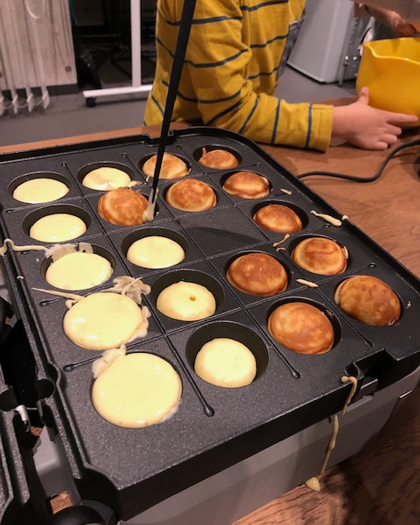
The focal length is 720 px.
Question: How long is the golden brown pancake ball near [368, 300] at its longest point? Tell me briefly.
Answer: 40 millimetres.

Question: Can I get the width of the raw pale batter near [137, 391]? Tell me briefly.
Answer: It's about 46 millimetres across.

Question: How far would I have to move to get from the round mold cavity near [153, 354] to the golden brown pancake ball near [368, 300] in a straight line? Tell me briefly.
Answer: 130 millimetres or so.

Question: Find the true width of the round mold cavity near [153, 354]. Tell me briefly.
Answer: Maybe 49 millimetres.

